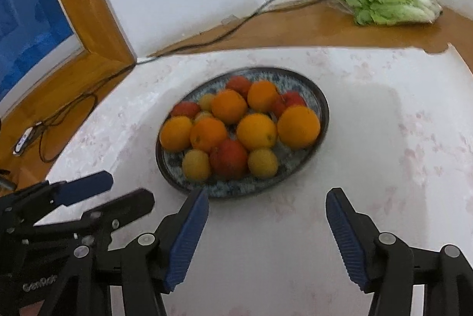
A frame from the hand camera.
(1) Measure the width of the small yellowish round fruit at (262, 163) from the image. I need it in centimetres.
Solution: It's about 2.2 cm across.
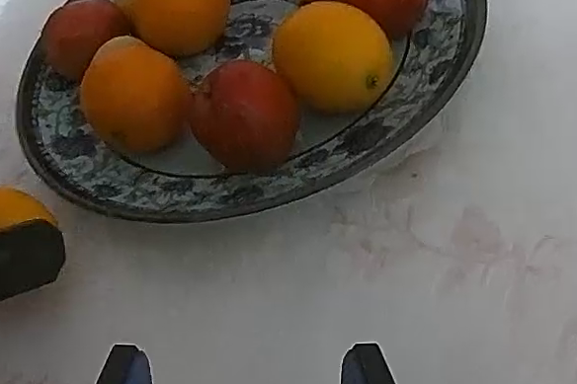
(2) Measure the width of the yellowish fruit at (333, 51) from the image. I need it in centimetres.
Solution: It's about 3.1 cm across.
